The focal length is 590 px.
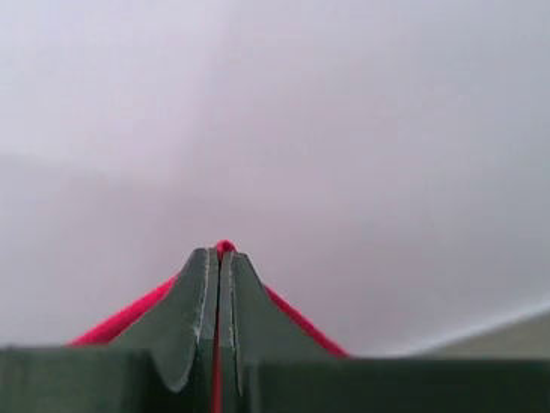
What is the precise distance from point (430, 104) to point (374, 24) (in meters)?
0.117

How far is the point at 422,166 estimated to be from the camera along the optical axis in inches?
29.06

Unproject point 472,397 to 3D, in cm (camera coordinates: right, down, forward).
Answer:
(1.1, 1.1, 3.5)

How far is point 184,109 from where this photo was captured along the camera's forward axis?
27.82 inches

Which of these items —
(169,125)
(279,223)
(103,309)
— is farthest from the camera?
(103,309)

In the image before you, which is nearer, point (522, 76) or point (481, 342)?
point (522, 76)

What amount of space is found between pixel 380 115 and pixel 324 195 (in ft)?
0.409

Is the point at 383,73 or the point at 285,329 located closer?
the point at 285,329

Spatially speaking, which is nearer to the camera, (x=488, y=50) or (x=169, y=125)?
(x=488, y=50)

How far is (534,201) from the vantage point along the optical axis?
2.486 ft

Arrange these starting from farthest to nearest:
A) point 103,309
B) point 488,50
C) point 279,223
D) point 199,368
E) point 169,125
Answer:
1. point 103,309
2. point 279,223
3. point 169,125
4. point 488,50
5. point 199,368

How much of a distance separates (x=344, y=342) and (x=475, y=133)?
1.178 feet

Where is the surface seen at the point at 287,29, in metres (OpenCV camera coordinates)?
(0.013, -0.198, 0.656)

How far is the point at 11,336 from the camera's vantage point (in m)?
0.908

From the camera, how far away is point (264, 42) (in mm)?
664

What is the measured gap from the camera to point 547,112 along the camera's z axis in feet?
2.294

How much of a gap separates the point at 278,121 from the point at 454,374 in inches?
27.02

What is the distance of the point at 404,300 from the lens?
0.840 meters

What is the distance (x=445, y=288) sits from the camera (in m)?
0.827

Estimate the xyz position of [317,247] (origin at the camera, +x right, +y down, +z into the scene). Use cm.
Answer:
(5.5, 5.5, 80.1)

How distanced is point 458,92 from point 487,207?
16.1 cm

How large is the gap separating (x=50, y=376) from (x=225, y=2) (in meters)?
0.653

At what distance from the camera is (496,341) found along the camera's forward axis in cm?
82.2
